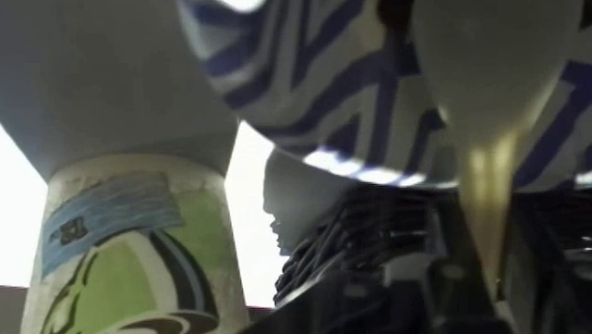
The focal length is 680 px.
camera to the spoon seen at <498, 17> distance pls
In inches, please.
5.4 in
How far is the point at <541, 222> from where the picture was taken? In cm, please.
14.6 cm
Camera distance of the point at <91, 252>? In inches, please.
8.1 in
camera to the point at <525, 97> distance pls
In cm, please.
13.8 cm
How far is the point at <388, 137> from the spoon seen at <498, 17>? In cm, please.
3.3 cm
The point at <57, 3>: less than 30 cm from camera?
Yes
